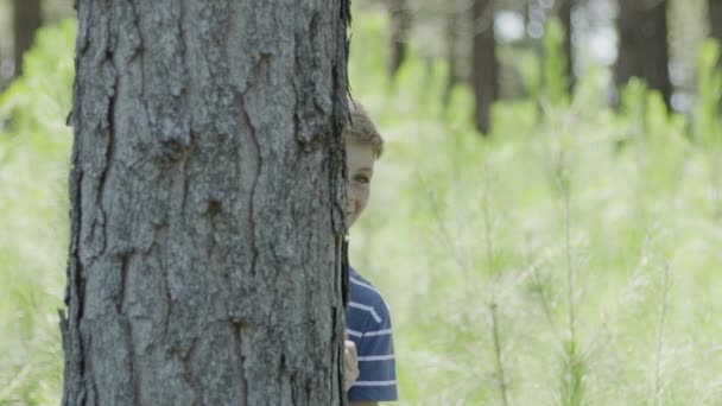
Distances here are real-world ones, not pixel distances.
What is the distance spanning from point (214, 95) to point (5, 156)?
4214 mm

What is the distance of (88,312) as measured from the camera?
3039mm

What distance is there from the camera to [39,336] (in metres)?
5.38

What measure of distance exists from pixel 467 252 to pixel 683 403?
1.06 metres

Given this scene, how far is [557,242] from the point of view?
5566 mm

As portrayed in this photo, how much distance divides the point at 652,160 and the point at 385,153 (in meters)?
1.64

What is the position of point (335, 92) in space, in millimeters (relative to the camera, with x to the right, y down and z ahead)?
(-40, -175, 3184)

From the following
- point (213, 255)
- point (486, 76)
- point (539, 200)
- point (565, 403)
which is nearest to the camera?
point (213, 255)

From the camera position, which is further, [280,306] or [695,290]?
[695,290]

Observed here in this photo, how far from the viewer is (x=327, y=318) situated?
318 centimetres

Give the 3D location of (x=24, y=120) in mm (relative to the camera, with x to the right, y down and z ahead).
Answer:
(-1362, -334, 8195)

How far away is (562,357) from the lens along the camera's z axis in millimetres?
4941

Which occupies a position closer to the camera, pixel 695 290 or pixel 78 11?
pixel 78 11

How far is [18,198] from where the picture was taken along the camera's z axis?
6.95 metres

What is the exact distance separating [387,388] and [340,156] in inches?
40.0

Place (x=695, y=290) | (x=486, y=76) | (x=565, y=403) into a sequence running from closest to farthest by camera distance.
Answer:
(x=565, y=403) < (x=695, y=290) < (x=486, y=76)

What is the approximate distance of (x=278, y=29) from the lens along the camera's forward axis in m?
3.06

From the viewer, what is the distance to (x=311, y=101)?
311 cm

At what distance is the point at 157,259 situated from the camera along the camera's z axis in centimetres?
296

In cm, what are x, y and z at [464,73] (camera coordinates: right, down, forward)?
(207, -259, 4034)

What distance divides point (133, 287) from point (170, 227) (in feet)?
0.34

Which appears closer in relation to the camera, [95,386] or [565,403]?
[95,386]

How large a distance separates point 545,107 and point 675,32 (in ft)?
102
